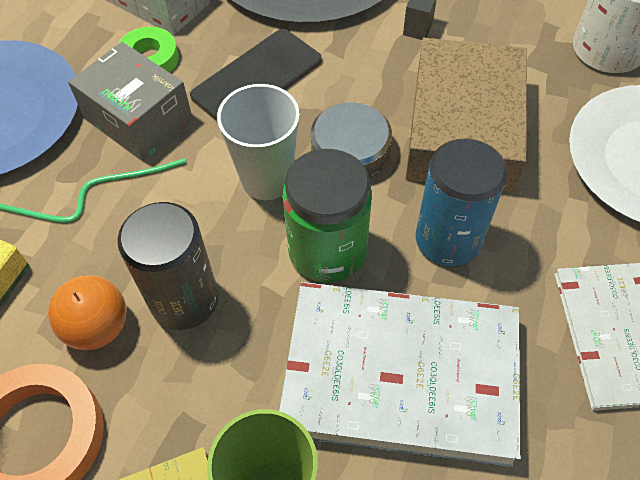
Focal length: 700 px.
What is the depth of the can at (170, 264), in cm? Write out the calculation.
Actual size ≈ 6.2 cm
Endpoints: (136, 282), (205, 248)
Size in pixels = √((205 - 136)² + (282 - 248)²) = 77 px
Distance from the camera = focal length · actual size / size in pixels = 700 · 6.2 / 77 = 56.4 cm
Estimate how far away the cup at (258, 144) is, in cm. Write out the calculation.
Actual size ≈ 11.6 cm
Endpoints: (258, 84), (258, 198)
Size in pixels = 198 - 84 = 114 px
Distance from the camera = focal length · actual size / size in pixels = 700 · 11.6 / 114 = 71.2 cm
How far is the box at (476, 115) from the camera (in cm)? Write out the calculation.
Actual size ≈ 11.3 cm
Endpoints: (413, 108), (525, 121)
Size in pixels = √((525 - 413)² + (121 - 108)²) = 113 px
Distance from the camera = focal length · actual size / size in pixels = 700 · 11.3 / 113 = 70.0 cm
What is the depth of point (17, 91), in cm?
80.1
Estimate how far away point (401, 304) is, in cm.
63.3
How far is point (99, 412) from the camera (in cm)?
60.3
